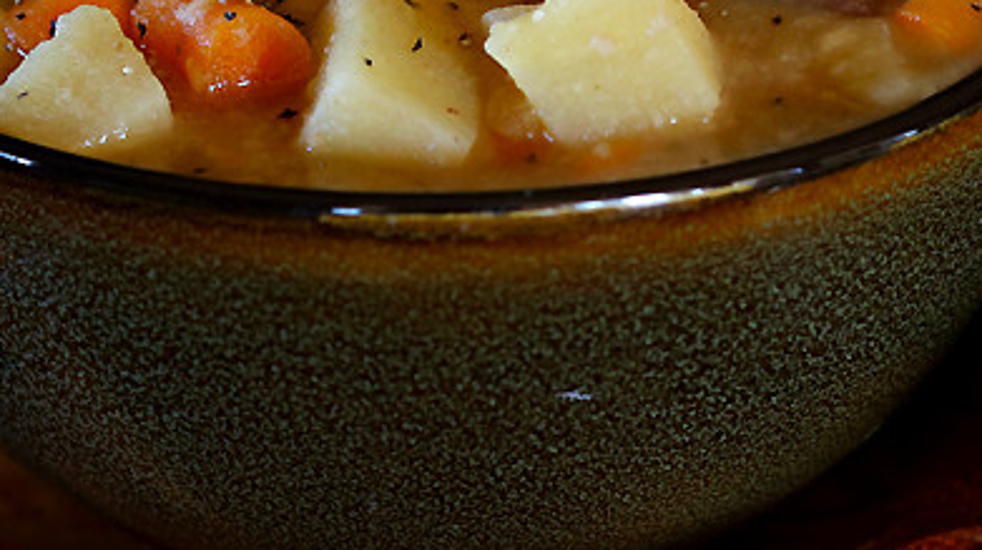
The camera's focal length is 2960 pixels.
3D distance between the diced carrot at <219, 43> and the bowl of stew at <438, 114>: 29 mm.
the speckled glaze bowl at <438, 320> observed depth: 318 mm.
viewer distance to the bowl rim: 310 mm.
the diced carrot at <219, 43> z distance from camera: 336 mm.
